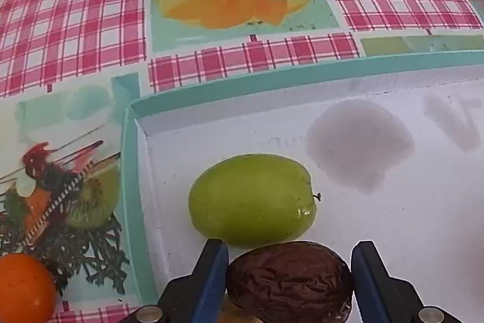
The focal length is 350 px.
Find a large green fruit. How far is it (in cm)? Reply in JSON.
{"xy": [249, 198], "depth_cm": 12.8}
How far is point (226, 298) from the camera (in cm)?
12.7
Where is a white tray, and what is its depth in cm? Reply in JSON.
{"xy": [467, 196], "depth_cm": 18.0}
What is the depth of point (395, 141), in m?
0.185
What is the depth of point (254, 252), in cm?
11.8
